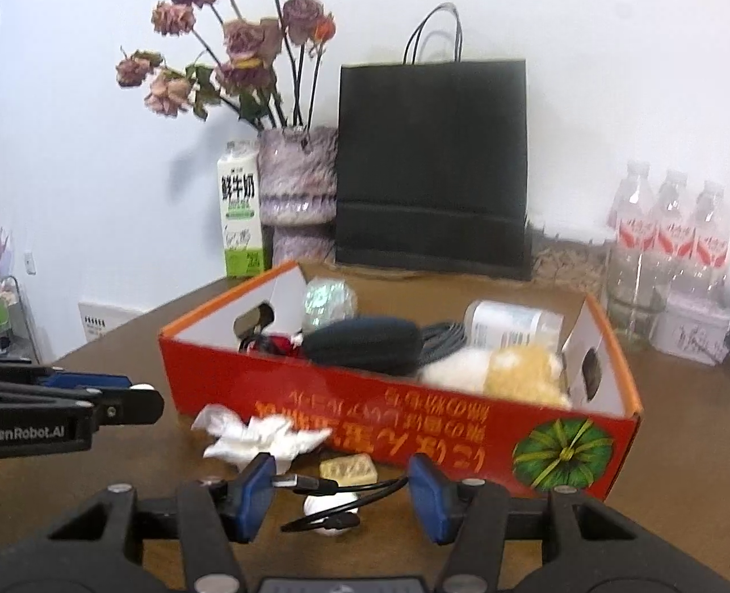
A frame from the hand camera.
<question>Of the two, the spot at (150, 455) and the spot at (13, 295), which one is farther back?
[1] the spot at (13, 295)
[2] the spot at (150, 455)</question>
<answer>1</answer>
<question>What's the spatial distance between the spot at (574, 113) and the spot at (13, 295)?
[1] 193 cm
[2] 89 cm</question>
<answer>1</answer>
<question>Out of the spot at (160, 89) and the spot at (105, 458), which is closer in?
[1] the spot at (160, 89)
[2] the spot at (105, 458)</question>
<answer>2</answer>
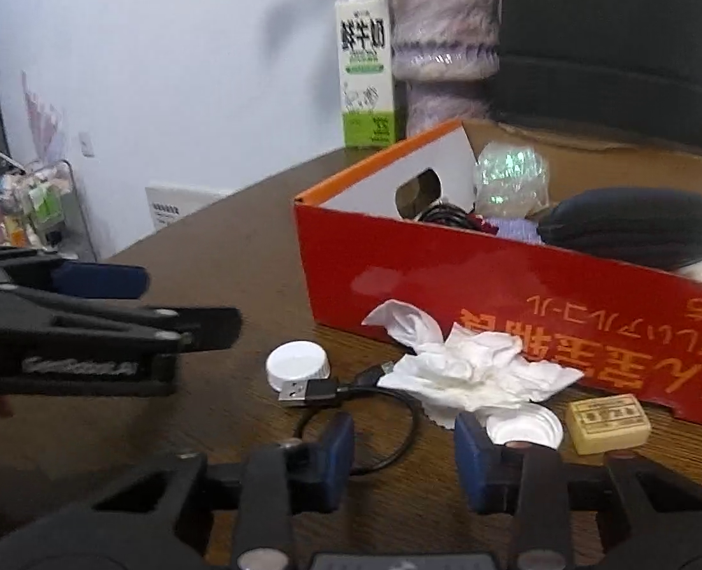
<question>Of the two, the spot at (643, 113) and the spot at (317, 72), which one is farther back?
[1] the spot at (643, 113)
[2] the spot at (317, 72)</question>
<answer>2</answer>
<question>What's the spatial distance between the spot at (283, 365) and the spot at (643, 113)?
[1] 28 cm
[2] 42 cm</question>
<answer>2</answer>
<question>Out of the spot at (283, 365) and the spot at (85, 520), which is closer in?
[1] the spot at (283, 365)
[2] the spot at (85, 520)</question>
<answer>2</answer>
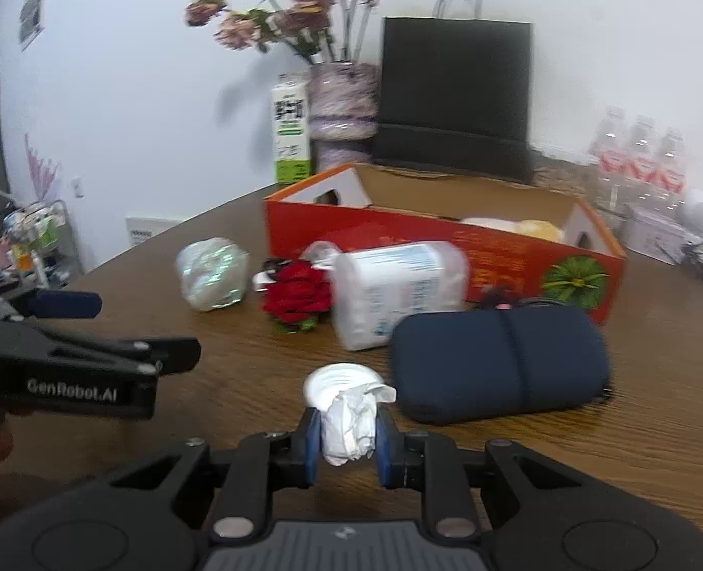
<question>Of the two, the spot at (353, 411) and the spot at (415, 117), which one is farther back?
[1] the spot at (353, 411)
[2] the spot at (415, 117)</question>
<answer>2</answer>
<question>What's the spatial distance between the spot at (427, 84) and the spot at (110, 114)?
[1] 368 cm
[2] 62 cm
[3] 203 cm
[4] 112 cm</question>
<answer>4</answer>
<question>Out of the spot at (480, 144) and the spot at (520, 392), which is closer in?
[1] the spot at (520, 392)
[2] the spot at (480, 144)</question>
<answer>1</answer>
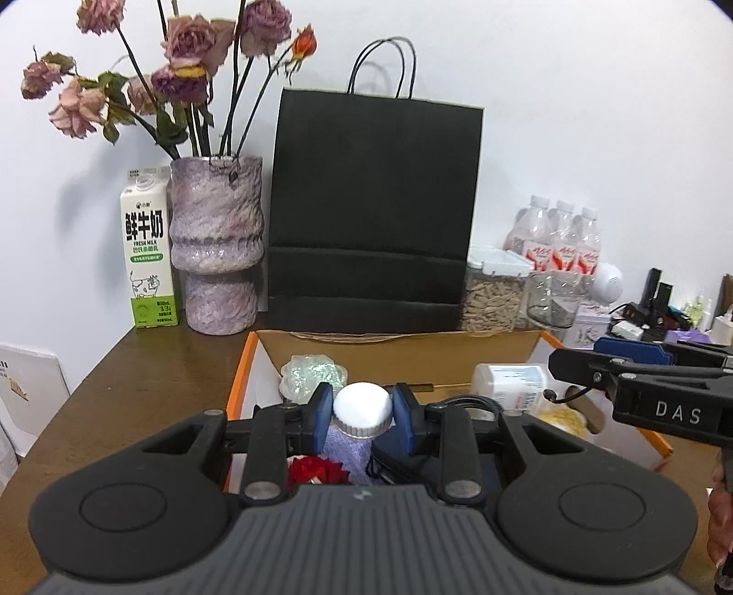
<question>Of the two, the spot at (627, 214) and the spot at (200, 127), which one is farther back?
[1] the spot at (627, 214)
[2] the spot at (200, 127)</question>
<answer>1</answer>
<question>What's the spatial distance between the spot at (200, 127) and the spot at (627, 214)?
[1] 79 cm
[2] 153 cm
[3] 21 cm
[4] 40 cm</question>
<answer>1</answer>
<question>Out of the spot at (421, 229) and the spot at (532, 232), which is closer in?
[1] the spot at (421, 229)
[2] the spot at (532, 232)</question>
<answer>1</answer>
